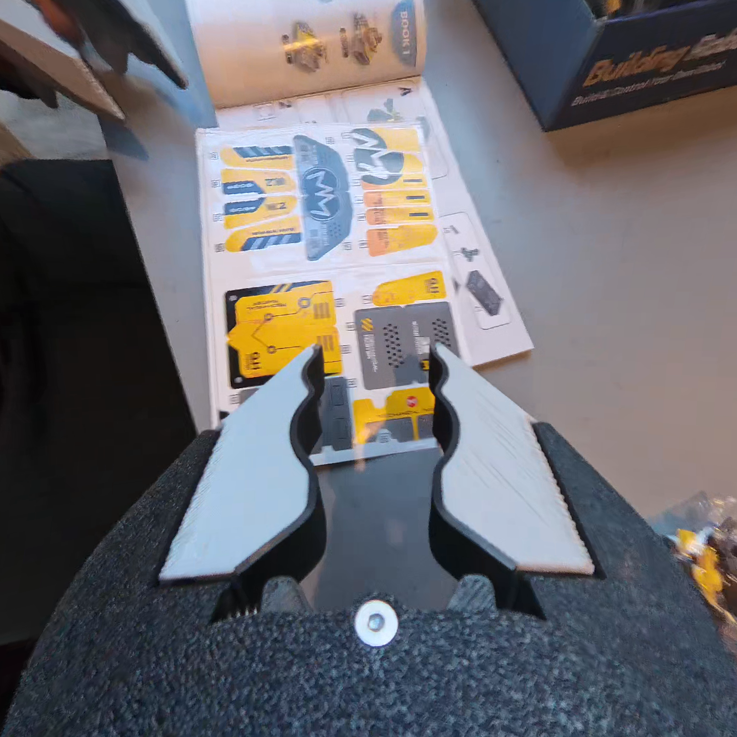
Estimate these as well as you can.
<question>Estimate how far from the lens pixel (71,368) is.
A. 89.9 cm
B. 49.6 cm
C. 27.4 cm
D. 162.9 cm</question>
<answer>C</answer>
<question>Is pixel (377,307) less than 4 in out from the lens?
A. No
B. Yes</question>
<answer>A</answer>
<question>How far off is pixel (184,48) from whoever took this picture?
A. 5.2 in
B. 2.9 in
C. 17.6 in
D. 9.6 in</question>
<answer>D</answer>
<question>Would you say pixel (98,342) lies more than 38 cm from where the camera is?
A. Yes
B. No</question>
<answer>B</answer>
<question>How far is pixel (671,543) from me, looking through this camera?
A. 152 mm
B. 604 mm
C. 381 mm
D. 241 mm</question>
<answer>A</answer>
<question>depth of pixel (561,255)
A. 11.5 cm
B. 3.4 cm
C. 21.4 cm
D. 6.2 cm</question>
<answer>C</answer>
